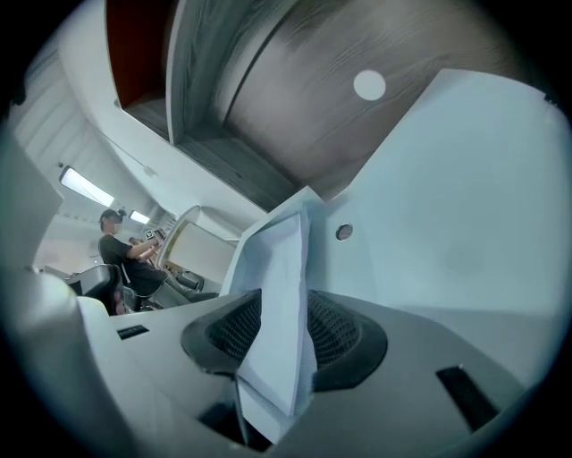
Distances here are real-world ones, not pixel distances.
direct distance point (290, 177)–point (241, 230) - 104.8 cm
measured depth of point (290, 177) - 39.5 cm
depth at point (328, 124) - 22.0 cm
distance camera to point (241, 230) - 131.7 cm
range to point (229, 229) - 155.1 cm
